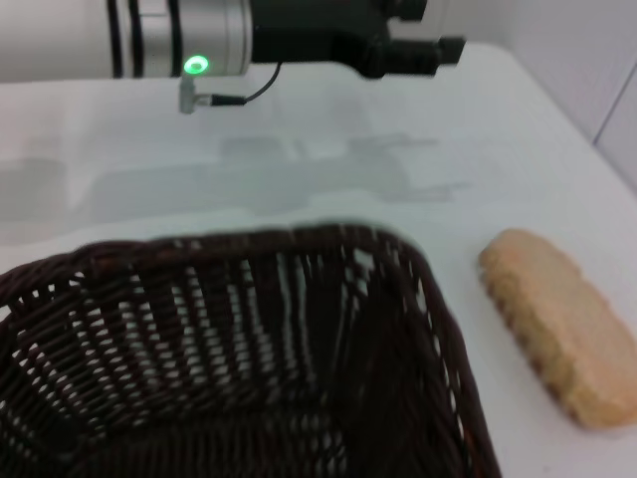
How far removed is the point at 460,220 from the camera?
50.9 cm

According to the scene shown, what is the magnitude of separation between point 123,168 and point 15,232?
0.328 ft

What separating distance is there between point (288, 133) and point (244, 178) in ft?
0.270

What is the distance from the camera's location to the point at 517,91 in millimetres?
694

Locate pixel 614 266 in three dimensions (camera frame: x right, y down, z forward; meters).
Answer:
(0.235, 0.021, 0.494)

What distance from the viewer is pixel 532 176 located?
57.2 centimetres

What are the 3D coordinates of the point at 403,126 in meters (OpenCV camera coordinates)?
(0.078, -0.114, 0.604)

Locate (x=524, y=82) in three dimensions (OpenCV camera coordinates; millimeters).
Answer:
(233, -186, 712)

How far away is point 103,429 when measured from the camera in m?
0.353

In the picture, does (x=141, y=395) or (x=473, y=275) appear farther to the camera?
(x=473, y=275)

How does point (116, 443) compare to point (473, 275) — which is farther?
point (473, 275)

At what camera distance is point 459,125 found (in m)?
0.620

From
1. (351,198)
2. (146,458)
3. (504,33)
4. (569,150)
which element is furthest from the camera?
(504,33)

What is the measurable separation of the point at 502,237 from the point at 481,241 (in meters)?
0.042

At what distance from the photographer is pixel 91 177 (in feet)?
1.586

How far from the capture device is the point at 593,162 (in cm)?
60.4

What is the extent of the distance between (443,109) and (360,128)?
0.354ft

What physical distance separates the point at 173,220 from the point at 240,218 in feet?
0.165

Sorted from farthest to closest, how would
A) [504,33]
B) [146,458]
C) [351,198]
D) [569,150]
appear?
1. [504,33]
2. [569,150]
3. [351,198]
4. [146,458]

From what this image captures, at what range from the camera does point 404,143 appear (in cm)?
58.3

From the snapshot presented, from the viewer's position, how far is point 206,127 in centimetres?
55.4

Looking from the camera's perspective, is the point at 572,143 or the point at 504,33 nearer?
the point at 572,143

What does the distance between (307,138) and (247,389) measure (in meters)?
0.270
